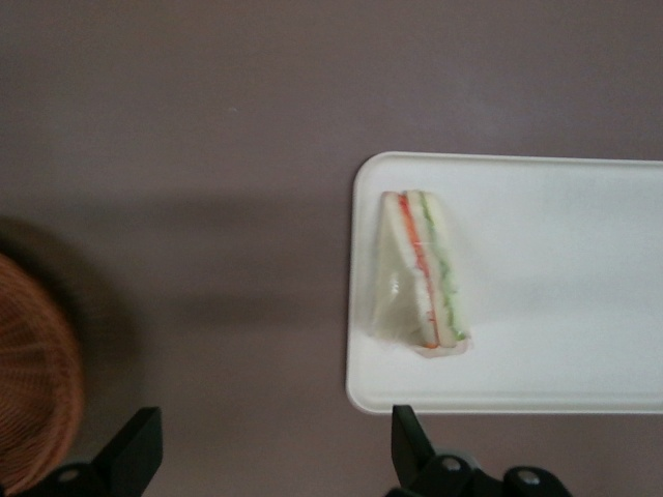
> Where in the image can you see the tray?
[559, 342]
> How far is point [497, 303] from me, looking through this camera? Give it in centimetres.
about 40.6 centimeters
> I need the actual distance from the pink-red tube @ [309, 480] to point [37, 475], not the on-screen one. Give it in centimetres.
not in view
